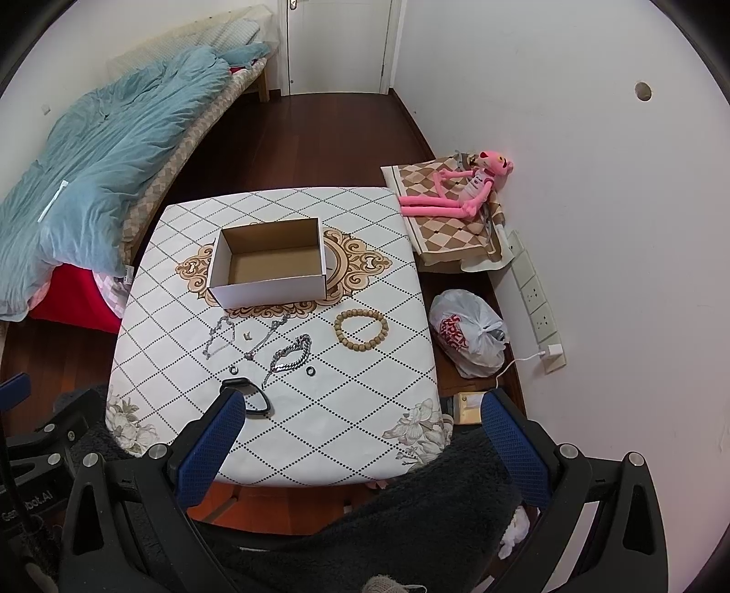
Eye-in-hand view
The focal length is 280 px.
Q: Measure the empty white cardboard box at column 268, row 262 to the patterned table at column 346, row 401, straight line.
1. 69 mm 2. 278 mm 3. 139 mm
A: 2.
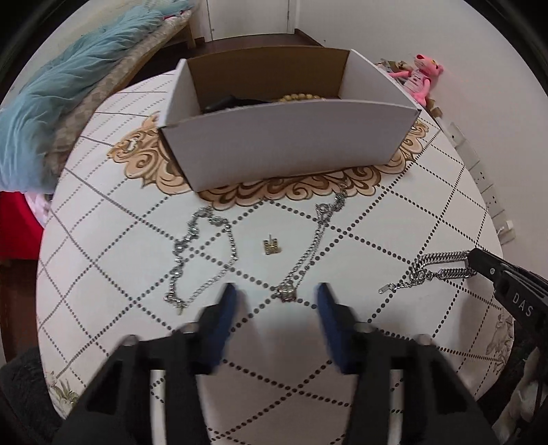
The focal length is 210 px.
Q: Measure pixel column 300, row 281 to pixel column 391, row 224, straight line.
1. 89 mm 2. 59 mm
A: 1.
